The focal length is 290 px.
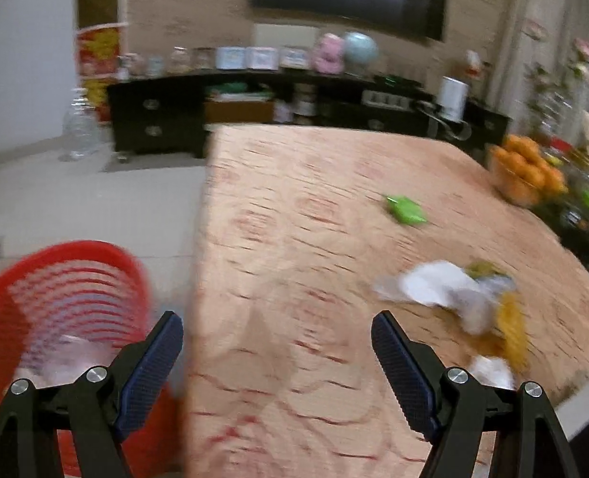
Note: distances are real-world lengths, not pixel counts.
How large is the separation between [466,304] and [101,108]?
2.054 meters

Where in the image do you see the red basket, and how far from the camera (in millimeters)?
[37,305], 205 millimeters

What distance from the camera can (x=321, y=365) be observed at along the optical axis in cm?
22.2

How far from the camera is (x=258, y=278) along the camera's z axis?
11.44 inches

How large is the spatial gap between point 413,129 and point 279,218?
1.360 m

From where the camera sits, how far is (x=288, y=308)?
10.43 inches

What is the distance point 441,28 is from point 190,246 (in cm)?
194.7

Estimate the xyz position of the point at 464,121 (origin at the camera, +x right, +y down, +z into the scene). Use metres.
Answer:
(0.991, -0.674, 1.411)

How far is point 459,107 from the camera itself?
1359 mm

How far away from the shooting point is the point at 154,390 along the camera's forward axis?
0.078 metres

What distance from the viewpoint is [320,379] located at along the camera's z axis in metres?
0.211

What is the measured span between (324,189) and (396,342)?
37.0cm

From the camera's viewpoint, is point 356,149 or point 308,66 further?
point 308,66

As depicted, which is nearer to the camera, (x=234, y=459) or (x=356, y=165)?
(x=234, y=459)

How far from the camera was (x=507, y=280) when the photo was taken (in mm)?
248

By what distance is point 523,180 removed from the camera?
456 mm

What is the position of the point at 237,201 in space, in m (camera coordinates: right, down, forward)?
(-0.077, -0.051, 0.396)

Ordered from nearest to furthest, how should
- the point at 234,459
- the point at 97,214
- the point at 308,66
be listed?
the point at 234,459 → the point at 97,214 → the point at 308,66
